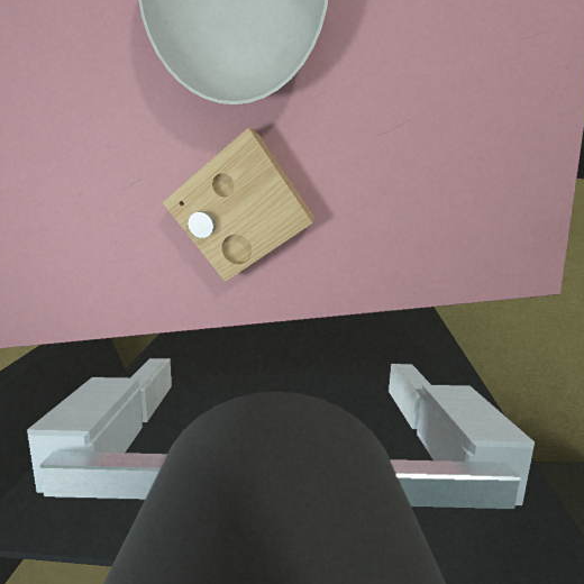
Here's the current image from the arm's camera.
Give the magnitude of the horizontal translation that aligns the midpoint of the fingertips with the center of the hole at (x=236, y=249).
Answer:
around 10.1 cm
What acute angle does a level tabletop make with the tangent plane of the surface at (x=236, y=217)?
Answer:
around 0 degrees
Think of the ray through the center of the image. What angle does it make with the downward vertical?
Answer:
around 25 degrees
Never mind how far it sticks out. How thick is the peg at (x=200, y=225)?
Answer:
around 3.2 cm
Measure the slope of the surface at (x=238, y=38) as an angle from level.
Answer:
around 0 degrees
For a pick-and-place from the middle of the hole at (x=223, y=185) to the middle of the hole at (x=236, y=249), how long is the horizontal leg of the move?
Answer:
around 8.1 cm
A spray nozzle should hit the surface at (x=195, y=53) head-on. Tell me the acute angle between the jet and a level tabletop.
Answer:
around 48 degrees
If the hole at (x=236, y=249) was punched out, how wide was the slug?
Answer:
around 4.1 cm
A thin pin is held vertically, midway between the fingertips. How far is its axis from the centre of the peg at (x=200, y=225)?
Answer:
around 14.0 cm
